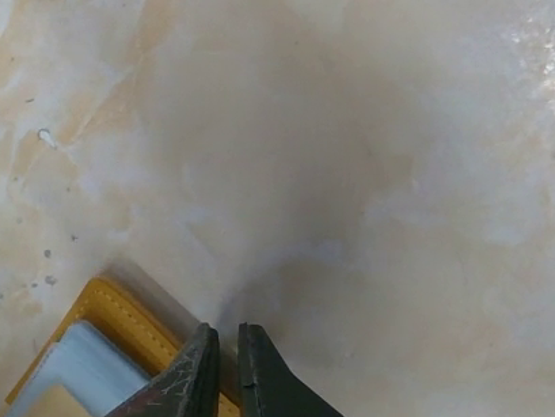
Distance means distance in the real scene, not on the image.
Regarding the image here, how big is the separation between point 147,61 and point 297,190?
48 millimetres

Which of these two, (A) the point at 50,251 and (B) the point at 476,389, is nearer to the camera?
(B) the point at 476,389

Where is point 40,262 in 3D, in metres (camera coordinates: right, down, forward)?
(-0.067, 0.015, 0.161)

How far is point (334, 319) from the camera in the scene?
14.5cm

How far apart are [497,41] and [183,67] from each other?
7.0 centimetres

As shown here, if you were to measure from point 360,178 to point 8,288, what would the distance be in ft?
0.344

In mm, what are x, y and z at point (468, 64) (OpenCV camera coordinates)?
(40, -30, 129)

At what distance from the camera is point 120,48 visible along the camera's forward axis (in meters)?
0.146

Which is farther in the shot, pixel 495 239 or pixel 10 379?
pixel 10 379

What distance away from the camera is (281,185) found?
0.142 m

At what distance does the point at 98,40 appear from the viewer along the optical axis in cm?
14.7

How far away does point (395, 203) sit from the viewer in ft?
0.449

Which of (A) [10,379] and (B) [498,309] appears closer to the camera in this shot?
(B) [498,309]

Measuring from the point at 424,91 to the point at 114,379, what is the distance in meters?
0.106

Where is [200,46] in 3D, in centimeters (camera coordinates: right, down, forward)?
(-1.9, -3.8, 14.1)

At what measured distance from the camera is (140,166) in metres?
0.149

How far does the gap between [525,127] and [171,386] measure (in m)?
0.090

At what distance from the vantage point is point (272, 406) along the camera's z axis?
3.52 inches

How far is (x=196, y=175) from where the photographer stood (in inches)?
5.76

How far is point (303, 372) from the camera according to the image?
149 mm
